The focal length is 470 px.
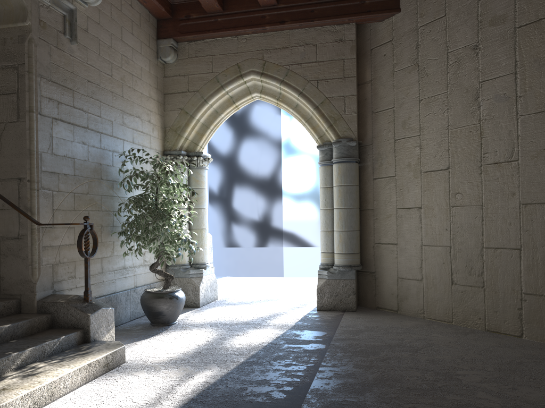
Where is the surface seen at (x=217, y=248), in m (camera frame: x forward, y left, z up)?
(11.60, 1.35, -0.55)

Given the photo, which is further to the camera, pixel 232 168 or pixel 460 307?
pixel 232 168

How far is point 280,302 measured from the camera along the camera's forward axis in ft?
17.9

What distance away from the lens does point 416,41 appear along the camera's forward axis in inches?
173

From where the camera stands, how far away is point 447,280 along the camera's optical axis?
4.15 m

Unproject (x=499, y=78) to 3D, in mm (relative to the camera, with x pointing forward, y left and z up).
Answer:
(3709, -1786, 1159)

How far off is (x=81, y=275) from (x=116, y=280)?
1.73 ft

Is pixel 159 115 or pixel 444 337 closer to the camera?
pixel 444 337

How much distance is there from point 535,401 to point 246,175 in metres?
5.23

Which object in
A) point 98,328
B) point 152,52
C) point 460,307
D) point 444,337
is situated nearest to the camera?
point 98,328

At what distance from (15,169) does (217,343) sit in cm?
192

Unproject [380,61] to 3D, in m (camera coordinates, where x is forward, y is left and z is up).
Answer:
(4.79, -1.10, 1.68)

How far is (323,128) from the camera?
4.97m

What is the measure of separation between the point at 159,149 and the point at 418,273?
2996 millimetres

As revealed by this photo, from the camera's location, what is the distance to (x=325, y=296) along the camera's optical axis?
15.9ft

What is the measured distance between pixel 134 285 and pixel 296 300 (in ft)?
6.27

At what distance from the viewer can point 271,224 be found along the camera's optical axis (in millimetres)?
6922

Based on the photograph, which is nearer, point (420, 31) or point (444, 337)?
point (444, 337)

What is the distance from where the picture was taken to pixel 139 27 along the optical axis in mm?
4756

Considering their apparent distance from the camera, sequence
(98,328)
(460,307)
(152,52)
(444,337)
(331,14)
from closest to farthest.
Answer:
(98,328)
(444,337)
(460,307)
(331,14)
(152,52)

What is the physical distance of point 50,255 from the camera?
3441mm

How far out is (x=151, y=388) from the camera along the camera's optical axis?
2.61 m

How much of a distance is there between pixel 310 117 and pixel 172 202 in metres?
1.81
